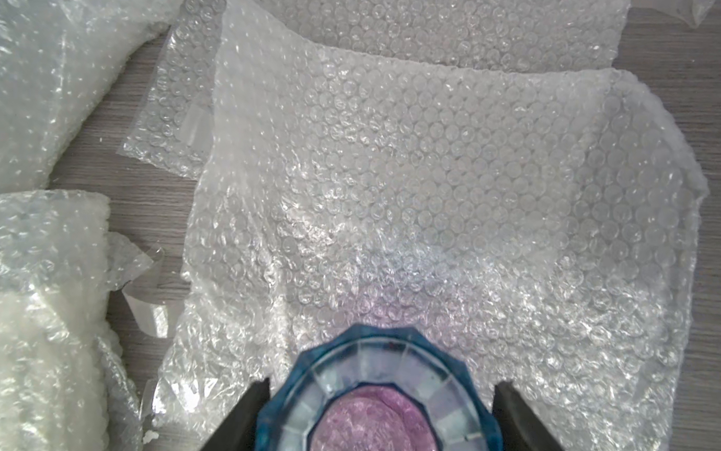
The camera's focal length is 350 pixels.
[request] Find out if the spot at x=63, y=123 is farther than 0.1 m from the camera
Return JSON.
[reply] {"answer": true}
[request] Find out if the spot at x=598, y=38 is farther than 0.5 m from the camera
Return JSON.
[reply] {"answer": false}
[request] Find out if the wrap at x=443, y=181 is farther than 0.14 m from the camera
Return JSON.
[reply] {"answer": true}
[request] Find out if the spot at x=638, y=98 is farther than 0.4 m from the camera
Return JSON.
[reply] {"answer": false}
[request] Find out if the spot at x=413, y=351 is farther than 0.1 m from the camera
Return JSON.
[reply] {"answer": false}
